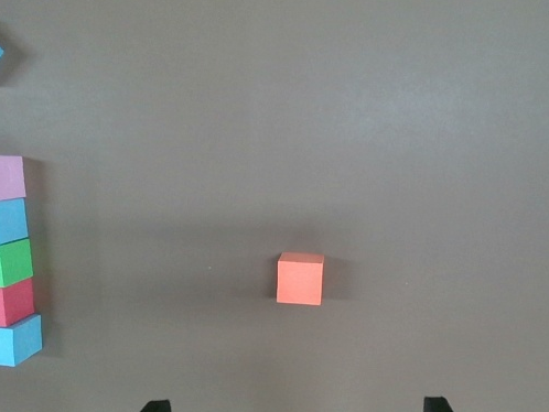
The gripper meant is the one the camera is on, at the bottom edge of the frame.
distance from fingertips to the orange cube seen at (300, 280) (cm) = 42.6
